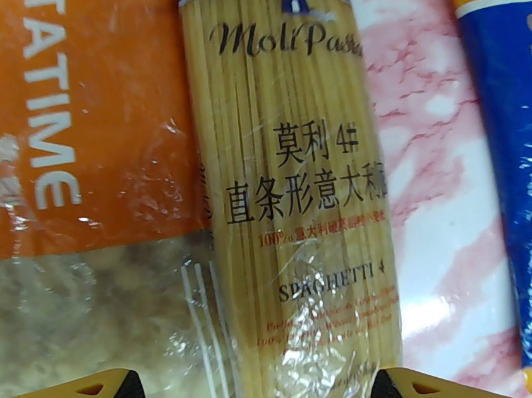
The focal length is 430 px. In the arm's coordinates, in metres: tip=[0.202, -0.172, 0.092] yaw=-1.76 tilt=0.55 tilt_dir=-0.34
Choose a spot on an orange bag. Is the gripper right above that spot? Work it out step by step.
Orange bag: pixel (32, 168)
Spot straight below the gripper: (217, 315)
Error right in the image ~ -0.064 m
Error up in the image ~ 0.053 m
Image right, in the arm's axes = (cos(yaw), sin(yaw)) = (cos(-1.76), sin(-1.76)) = (-0.188, -0.982)
Image up, in the arm's axes = (-sin(yaw), cos(yaw)) = (0.982, -0.188)
Move = error right * image right + error up * image up = -0.064 * (-0.188, -0.982) + 0.053 * (0.982, -0.188) = (0.064, 0.053) m
New position = tip + move = (0.202, -0.172) + (0.064, 0.053) = (0.266, -0.119) m
Length of the move = sqrt(0.064**2 + 0.053**2) = 0.083 m
Lined up (within 0.02 m)? 0.083 >= 0.02, so no
